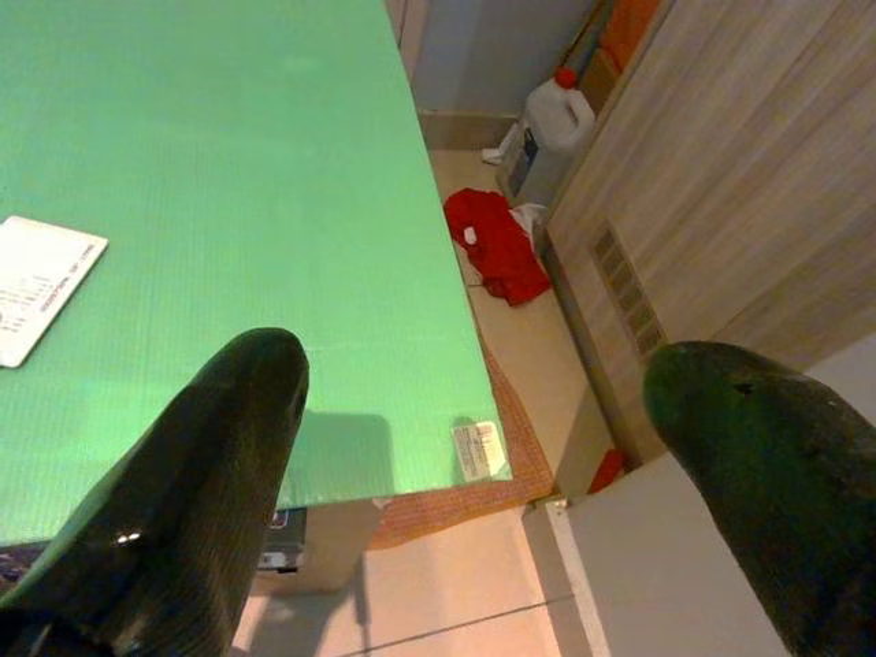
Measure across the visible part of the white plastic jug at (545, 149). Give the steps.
Actual size ≈ 22.7 cm
Opposite edges: (525, 202), (575, 76)
Apparent size = √((575 - 525)² + (202 - 76)²) = 136 px
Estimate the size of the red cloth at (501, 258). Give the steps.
Actual size ≈ 24.3 cm
Opposite edges: (461, 191), (528, 301)
Apparent size = √((528 - 461)² + (301 - 191)²) = 129 px
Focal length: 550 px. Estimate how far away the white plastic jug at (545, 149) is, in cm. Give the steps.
Distance from the camera = focal length × actual size / apparent size = 550 × 22.7 / 136 = 91.8 cm
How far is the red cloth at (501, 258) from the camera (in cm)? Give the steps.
Distance from the camera = focal length × actual size / apparent size = 550 × 24.3 / 129 = 103.6 cm
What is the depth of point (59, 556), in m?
0.055
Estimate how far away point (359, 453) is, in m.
0.251
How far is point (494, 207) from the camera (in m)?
1.026
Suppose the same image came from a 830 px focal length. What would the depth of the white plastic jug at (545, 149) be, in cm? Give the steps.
Distance from the camera = focal length × actual size / apparent size = 830 × 22.7 / 136 = 138.5 cm
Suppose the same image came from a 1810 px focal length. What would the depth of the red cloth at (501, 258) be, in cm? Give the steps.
Distance from the camera = focal length × actual size / apparent size = 1810 × 24.3 / 129 = 341.0 cm
